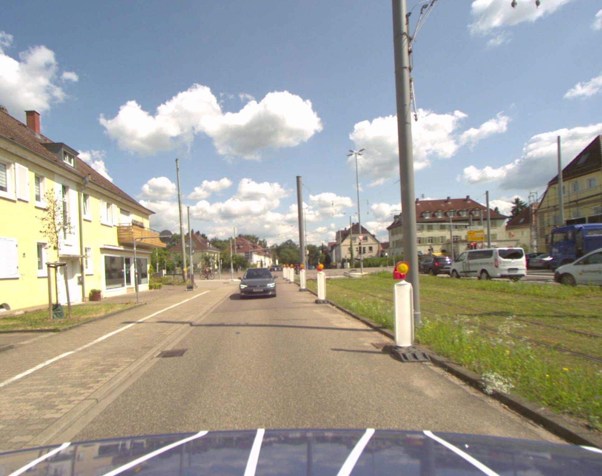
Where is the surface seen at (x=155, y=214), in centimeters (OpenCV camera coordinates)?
(-1222, -196, 2586)

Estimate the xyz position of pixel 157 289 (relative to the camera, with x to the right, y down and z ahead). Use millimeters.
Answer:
(-11545, 4039, 24289)

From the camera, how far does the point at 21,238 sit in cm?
1119

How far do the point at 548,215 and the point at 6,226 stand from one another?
156 feet

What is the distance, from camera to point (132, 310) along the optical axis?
1196cm

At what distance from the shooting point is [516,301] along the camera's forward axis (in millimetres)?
13254

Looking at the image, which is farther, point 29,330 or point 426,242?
point 426,242

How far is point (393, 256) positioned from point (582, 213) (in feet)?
138

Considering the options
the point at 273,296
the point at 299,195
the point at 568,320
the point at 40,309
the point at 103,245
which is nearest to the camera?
the point at 568,320

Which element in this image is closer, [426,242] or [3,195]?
[3,195]

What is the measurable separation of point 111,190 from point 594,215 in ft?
138

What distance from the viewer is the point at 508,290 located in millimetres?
15431

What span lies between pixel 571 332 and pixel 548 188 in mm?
36785

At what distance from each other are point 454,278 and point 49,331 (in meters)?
23.3

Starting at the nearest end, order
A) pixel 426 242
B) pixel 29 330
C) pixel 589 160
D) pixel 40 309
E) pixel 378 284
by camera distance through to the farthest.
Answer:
pixel 29 330
pixel 40 309
pixel 378 284
pixel 589 160
pixel 426 242

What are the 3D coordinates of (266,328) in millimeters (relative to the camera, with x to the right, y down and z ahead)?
(-951, 2386, 8304)

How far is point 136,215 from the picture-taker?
74.8 ft

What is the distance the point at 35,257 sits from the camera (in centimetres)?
1179

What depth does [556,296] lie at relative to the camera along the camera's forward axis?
12900 mm

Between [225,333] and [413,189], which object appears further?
[225,333]

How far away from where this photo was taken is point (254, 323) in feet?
29.4

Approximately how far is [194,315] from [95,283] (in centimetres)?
911

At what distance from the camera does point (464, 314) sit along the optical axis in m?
10.8
